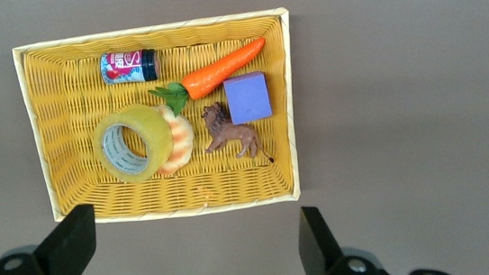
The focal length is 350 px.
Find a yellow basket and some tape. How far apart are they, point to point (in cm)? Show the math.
Yellow basket: pixel (68, 97), depth ~ 56.4 cm
Tape: pixel (132, 168), depth ~ 54.0 cm
Difference in the image plane ~ 15.5 cm
Depth difference = 56.4 - 54.0 = 2.4 cm
Distance = sqrt(difference in the image plane**2 + depth difference**2) = sqrt(15.5**2 + 2.4**2) = 15.7 cm
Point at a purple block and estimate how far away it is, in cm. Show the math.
Pixel: (246, 90)
Edge pixels: (242, 75), (253, 120)
Apparent size = sqrt((253 - 242)**2 + (120 - 75)**2) = 46 px
Physical size ~ 6.7 cm
Depth = focal length * physical size / apparent size = 350 * 6.7 / 46 = 51.0 cm
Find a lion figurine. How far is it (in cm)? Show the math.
Pixel: (220, 126)
Edge pixels: (206, 126), (256, 134)
Apparent size = sqrt((256 - 206)**2 + (134 - 126)**2) = 51 px
Physical size ~ 8.0 cm
Depth = focal length * physical size / apparent size = 350 * 8.0 / 51 = 54.9 cm
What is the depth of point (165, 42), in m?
0.524
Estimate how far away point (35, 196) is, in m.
0.598
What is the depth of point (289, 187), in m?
0.543
